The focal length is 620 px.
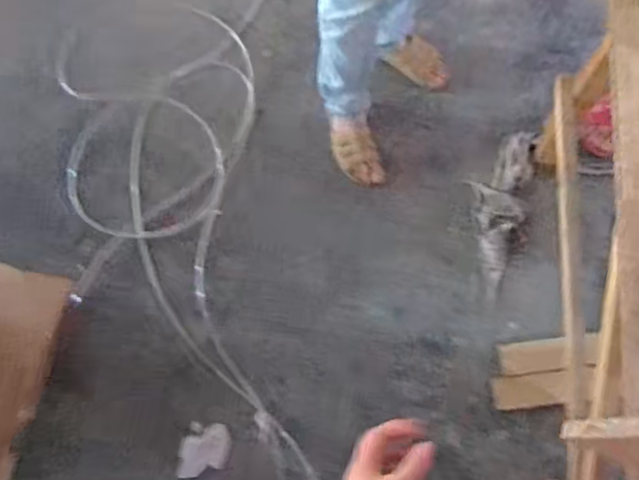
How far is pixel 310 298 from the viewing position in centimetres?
137.6

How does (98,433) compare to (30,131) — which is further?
(30,131)

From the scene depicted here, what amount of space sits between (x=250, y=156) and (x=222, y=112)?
14.9 centimetres

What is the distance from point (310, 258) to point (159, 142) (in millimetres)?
506

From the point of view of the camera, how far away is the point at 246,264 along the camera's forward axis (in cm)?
140.8

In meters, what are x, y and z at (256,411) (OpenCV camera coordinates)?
(-0.135, 0.369, 1.326)

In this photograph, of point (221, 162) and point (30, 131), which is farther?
point (30, 131)

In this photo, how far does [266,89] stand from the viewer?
5.149 ft

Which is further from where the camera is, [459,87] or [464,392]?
[459,87]

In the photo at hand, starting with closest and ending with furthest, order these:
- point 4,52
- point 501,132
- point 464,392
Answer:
point 464,392, point 501,132, point 4,52

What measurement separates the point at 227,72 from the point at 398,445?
1.199m

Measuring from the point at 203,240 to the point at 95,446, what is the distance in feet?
1.652

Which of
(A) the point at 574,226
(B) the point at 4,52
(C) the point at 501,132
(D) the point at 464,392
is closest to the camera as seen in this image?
(A) the point at 574,226

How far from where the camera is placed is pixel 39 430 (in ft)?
4.201

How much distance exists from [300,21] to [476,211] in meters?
0.716

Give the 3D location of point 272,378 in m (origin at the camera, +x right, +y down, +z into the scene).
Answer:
(-0.103, 0.303, 1.343)

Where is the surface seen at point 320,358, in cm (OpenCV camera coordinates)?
(0.2, 26.1, 136.2)

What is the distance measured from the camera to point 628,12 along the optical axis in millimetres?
681

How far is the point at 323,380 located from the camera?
1.352m

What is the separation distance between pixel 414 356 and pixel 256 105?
0.730m

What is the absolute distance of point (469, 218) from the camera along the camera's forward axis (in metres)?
1.407

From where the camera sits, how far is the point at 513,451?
1263 mm

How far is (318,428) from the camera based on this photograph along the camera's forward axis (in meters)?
1.331
